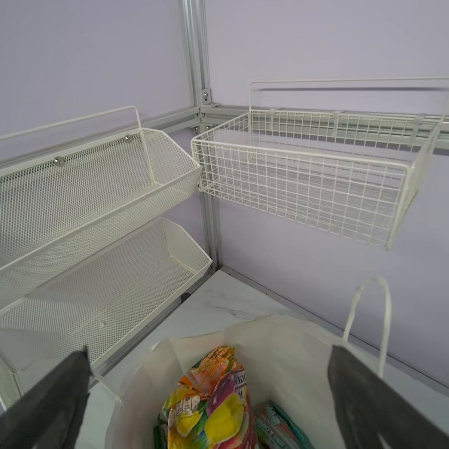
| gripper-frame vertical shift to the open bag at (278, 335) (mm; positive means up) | -147 |
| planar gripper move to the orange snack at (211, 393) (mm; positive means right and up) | (8, -173) |
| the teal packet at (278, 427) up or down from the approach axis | down |
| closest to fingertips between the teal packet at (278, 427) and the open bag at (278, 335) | open bag |
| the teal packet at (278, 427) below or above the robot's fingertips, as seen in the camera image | below |
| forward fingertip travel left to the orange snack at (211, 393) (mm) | 89 |
